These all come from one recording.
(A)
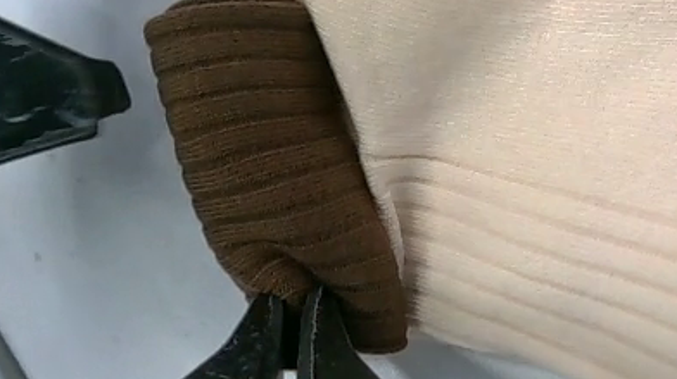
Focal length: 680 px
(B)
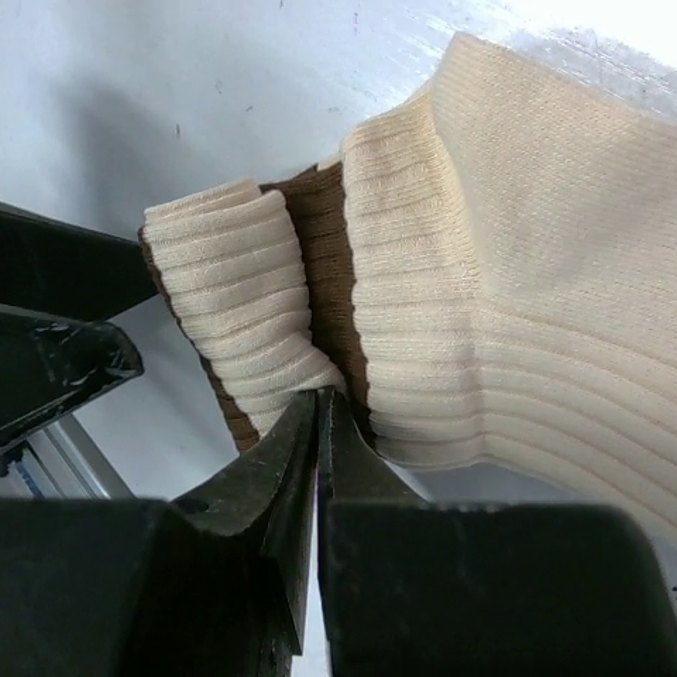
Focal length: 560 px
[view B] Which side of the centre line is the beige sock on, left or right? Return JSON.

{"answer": "right"}

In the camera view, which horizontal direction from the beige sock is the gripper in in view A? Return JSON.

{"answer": "left"}

